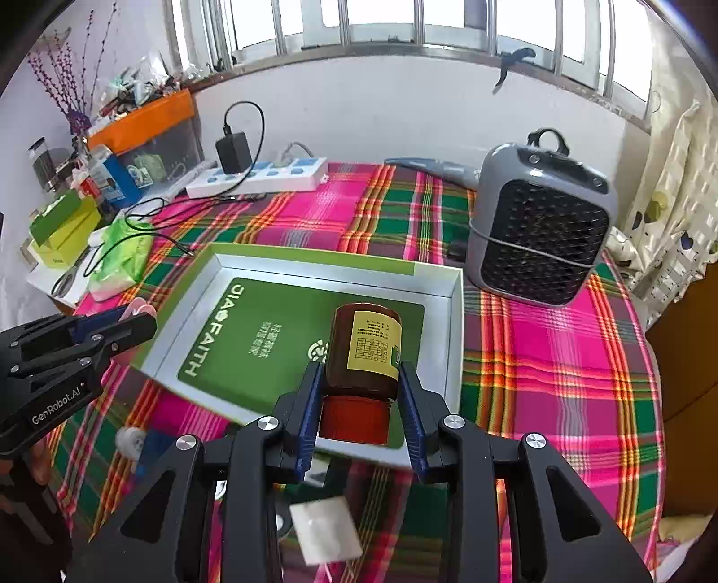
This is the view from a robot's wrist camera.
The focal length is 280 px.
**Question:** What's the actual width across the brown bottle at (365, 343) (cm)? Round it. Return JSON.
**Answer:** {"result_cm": 3}

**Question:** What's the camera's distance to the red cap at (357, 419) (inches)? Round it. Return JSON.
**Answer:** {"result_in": 4}

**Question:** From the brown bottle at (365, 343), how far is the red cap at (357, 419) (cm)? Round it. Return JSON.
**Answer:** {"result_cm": 3}

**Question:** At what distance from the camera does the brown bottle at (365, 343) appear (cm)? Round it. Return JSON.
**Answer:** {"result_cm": 10}

